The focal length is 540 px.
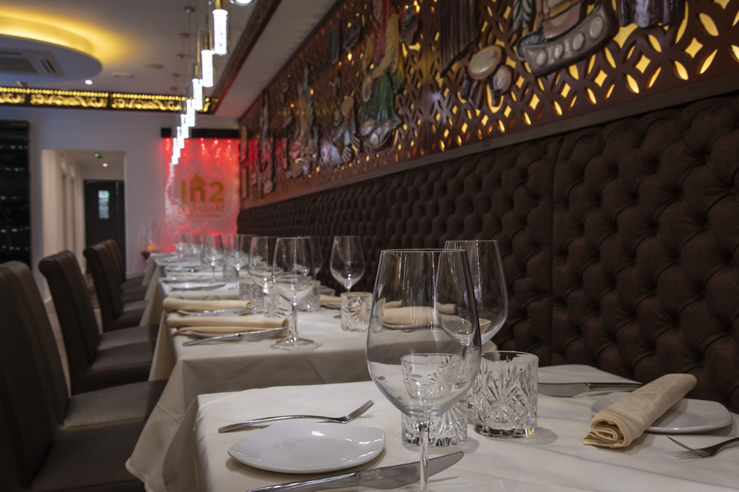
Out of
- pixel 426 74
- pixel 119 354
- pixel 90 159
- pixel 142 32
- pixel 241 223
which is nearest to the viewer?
pixel 119 354

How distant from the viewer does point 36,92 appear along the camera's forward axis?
8602mm

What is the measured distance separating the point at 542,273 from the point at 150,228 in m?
9.17

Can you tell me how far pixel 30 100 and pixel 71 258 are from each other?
25.0 feet

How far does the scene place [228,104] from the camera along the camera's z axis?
877 centimetres

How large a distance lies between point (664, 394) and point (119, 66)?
25.7 ft

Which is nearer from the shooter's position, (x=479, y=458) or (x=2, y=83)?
(x=479, y=458)

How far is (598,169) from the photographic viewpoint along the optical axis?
158 centimetres

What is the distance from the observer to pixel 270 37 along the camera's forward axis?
18.0ft

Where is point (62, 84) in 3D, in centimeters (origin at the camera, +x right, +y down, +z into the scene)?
(-470, -247, 828)

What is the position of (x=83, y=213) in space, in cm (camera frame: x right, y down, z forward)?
(-882, -101, 1667)

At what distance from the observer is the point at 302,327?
1542mm

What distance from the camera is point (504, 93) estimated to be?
2184 millimetres

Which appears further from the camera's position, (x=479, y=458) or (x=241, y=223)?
(x=241, y=223)

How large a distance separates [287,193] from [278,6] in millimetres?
2195

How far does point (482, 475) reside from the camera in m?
0.59

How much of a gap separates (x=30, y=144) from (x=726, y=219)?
400 inches

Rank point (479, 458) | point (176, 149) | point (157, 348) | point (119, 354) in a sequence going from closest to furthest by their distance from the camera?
point (479, 458)
point (157, 348)
point (119, 354)
point (176, 149)

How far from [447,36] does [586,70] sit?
989mm

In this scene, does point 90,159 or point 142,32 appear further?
point 90,159

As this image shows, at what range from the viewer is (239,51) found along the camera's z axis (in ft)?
20.1

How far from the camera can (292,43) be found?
223 inches

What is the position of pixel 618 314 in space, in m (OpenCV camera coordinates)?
(0.70, 0.19, 1.51)
